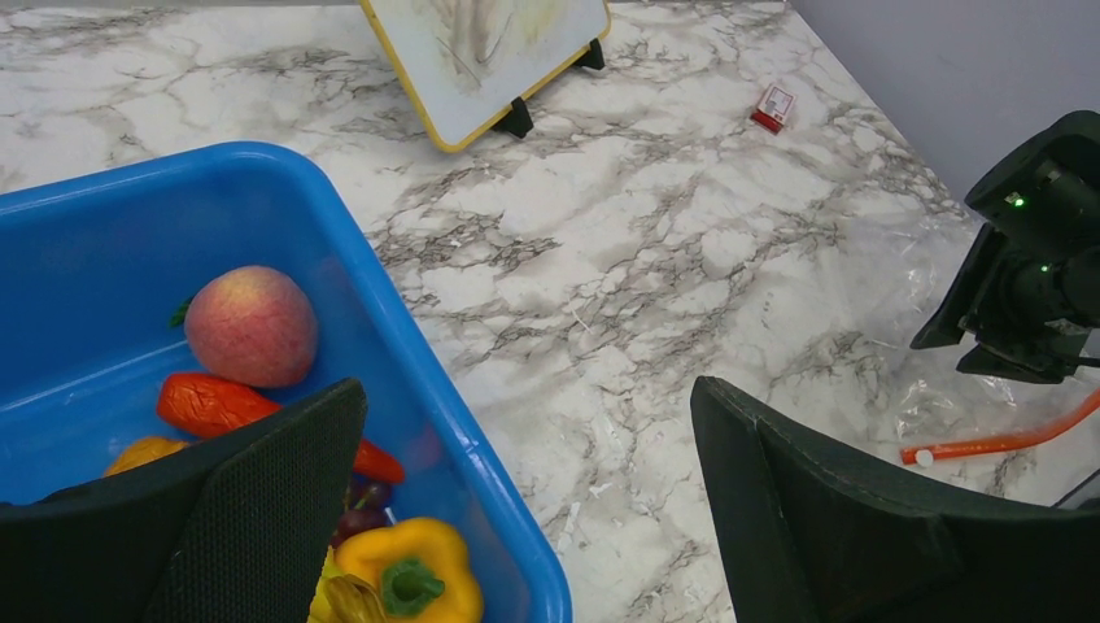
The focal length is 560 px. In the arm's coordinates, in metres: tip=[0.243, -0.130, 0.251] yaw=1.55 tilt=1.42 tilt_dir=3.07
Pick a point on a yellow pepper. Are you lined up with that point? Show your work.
Yellow pepper: pixel (410, 557)
Spot straight below the gripper: (459, 504)
Error right in the image ≈ -0.020 m
Error up in the image ≈ -0.020 m
Image right, in the arm's axes = (cos(yaw), sin(yaw)) = (cos(1.55), sin(1.55)) = (0.021, 1.000)
Image up, in the arm's axes = (-sin(yaw), cos(yaw)) = (-1.000, 0.021)
Move = error right × image right + error up × image up = -0.020 × (0.021, 1.000) + (-0.020) × (-1.000, 0.021) = (0.020, -0.020) m
Goal = tip + move = (0.243, -0.130) + (0.020, -0.020) = (0.263, -0.150) m
Length of the move = √(0.020² + (-0.020)²) = 0.028 m
Lined up (within 0.02 m)? 0.028 ≥ 0.02, so no
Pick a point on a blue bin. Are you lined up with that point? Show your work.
Blue bin: pixel (119, 236)
Spot straight below the gripper: (459, 504)
Error right in the image ≈ -0.184 m
Error up in the image ≈ 0.124 m
Image right, in the arm's axes = (cos(yaw), sin(yaw)) = (cos(1.55), sin(1.55)) = (0.021, 1.000)
Image up, in the arm's axes = (-sin(yaw), cos(yaw)) = (-1.000, 0.021)
Move = error right × image right + error up × image up = -0.184 × (0.021, 1.000) + 0.124 × (-1.000, 0.021) = (-0.128, -0.181) m
Goal = tip + move = (0.243, -0.130) + (-0.128, -0.181) = (0.115, -0.311) m
Length of the move = √((-0.128)² + (-0.181)²) = 0.222 m
Lined up (within 0.02 m)? 0.222 ≥ 0.02, so no
